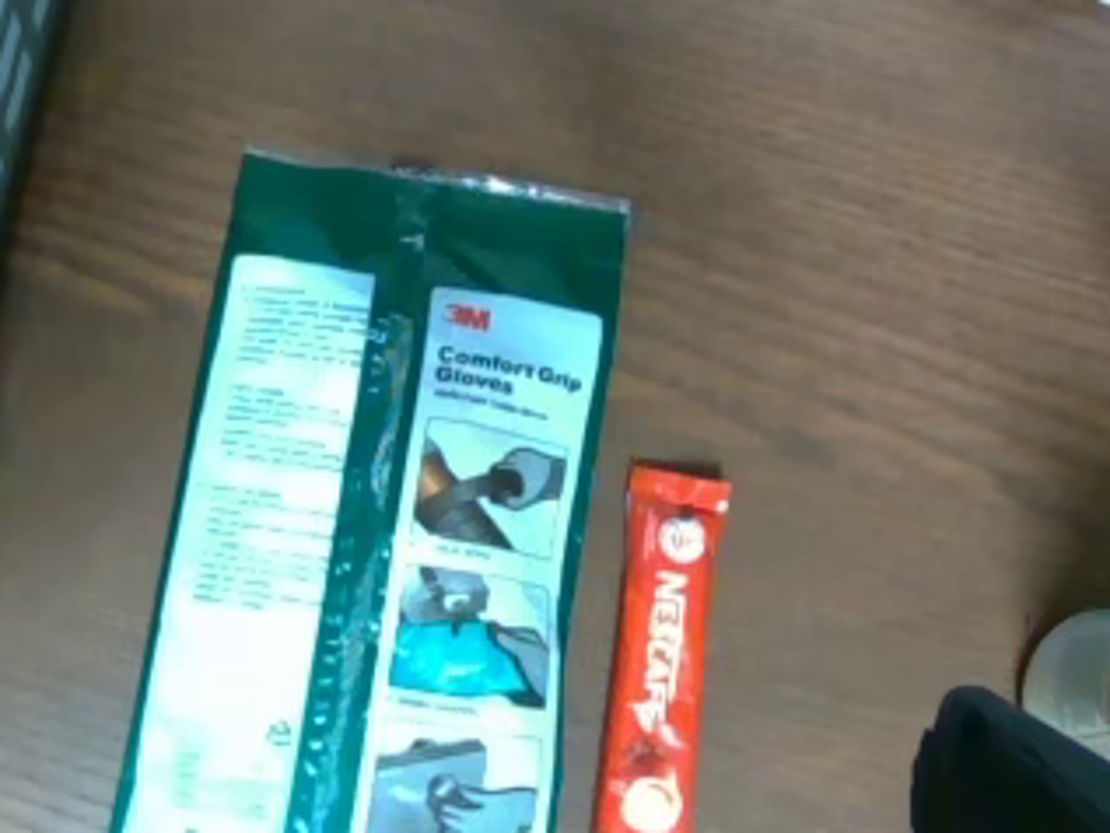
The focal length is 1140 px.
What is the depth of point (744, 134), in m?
0.422
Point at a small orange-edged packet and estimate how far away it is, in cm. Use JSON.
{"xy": [646, 799], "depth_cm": 35.4}
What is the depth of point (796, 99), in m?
0.427
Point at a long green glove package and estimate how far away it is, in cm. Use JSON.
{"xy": [334, 813], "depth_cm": 34.2}
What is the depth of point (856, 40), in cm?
43.5
